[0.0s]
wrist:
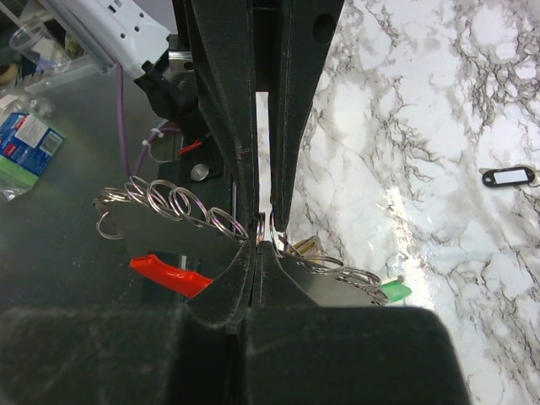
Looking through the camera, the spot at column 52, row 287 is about 0.486 m away.
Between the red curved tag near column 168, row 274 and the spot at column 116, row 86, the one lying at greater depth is the spot at column 116, row 86.
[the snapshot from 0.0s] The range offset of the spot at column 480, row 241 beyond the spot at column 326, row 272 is 0.181 m.
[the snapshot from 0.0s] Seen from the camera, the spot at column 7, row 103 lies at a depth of 0.641 m.
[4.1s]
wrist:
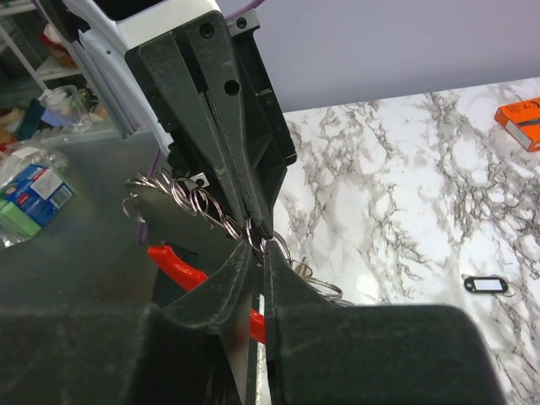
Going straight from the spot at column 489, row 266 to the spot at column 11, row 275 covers 0.747 m.
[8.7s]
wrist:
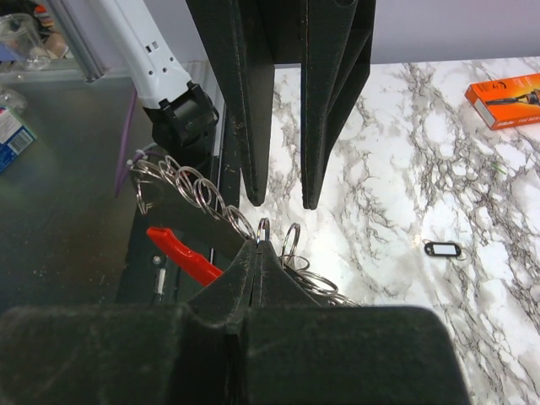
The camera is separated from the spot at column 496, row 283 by 0.434 m.
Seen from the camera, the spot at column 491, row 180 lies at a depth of 0.522 m.
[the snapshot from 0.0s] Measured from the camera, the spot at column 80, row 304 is 0.458 m away.
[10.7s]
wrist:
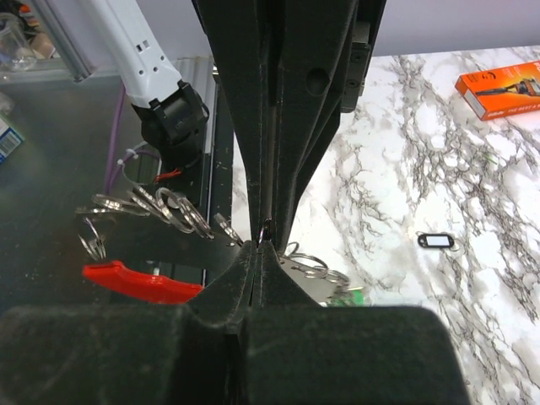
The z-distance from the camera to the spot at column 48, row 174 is 0.570 m.
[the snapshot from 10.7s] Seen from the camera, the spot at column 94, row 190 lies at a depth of 0.545 m.
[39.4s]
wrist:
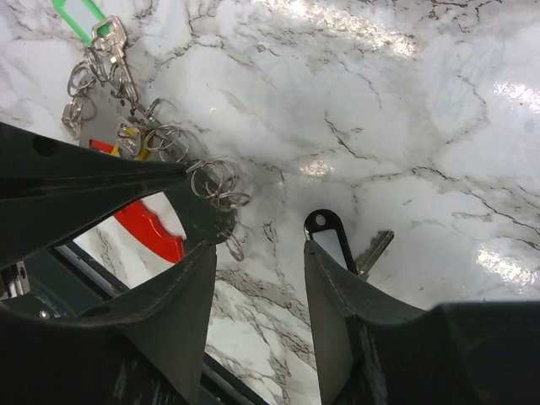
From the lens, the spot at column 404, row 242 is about 0.166 m away.
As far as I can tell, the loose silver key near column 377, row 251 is 0.173 m from the camera.
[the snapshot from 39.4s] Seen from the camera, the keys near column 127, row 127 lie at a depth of 0.216 m.
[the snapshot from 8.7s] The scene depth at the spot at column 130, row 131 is 0.625 m.
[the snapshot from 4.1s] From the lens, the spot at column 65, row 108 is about 1.866 m away.
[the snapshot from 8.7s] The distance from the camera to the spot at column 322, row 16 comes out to 0.107 m.
